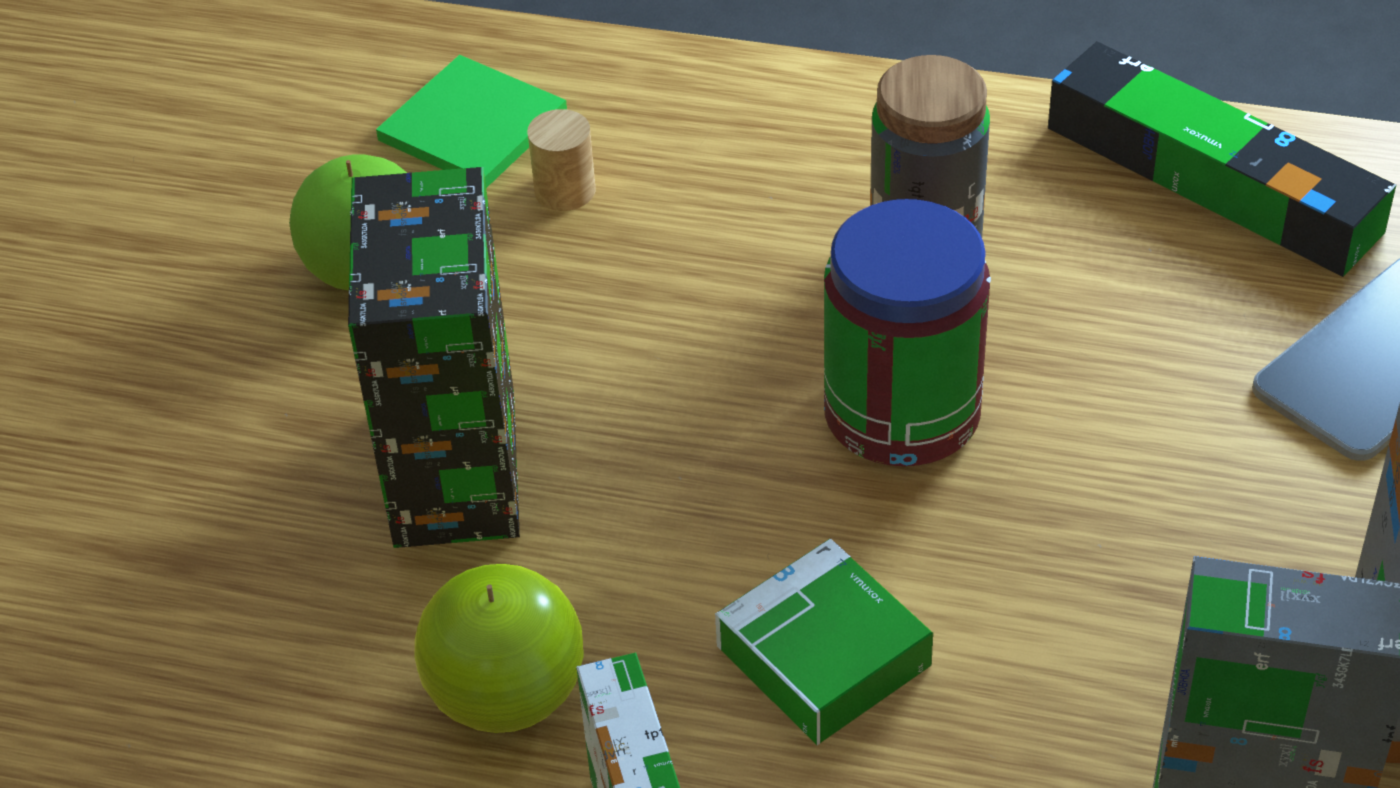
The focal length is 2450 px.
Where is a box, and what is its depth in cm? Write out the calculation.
Location: (824, 640)
Opposite edges: (778, 572), (871, 706)
Size in pixels = sqrt((871 - 778)^2 + (706 - 572)^2) = 163 px
Actual size ≈ 8.0 cm
Depth = focal length * actual size / size in pixels = 2450 * 8.0 / 163 = 120.2 cm
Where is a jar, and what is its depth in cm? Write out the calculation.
Location: (931, 136)
Opposite edges: (871, 140), (987, 148)
Size in pixels = sqrt((987 - 871)^2 + (148 - 140)^2) = 116 px
Actual size ≈ 6.1 cm
Depth = focal length * actual size / size in pixels = 2450 * 6.1 / 116 = 128.8 cm
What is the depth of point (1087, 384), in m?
1.30
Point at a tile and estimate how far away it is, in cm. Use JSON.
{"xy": [468, 119], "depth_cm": 145.1}
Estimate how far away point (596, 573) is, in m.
1.23
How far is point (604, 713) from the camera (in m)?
1.06
